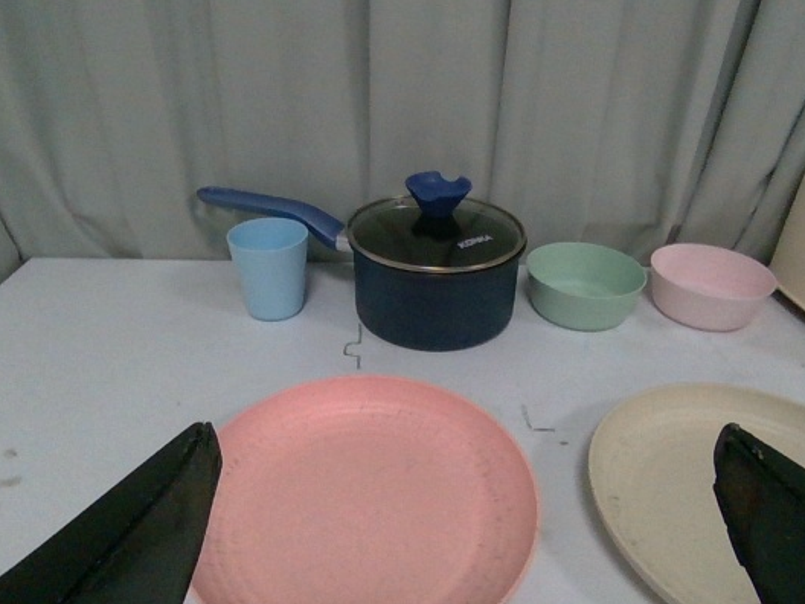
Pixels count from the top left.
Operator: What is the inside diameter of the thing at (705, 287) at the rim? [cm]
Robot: 11
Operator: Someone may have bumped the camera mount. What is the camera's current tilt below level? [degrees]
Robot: 30
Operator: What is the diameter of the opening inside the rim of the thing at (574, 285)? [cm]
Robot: 11
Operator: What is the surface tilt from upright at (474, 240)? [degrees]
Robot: 81
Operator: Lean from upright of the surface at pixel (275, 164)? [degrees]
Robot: 7
